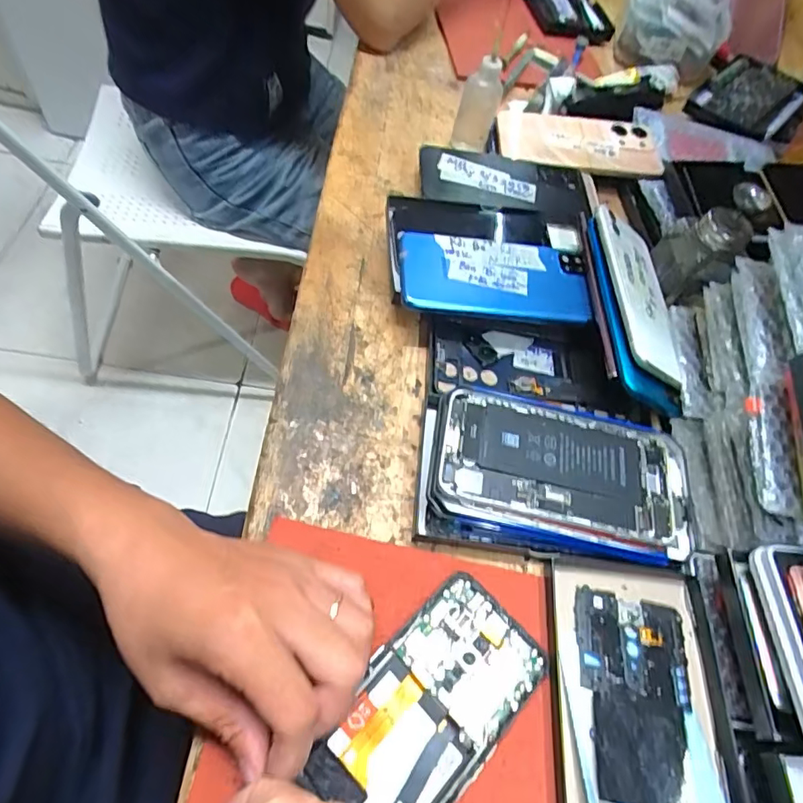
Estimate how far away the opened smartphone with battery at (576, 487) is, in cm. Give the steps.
Edge pixels: (433, 449), (688, 507)
Actual size ~ 17.2 cm
Size in pixels = sqrt((688 - 433)**2 + (507 - 449)**2) = 262 px
Focal length ~ 530 px
Depth = focal length * actual size / size in pixels = 530 * 17.2 / 262 = 34.8 cm
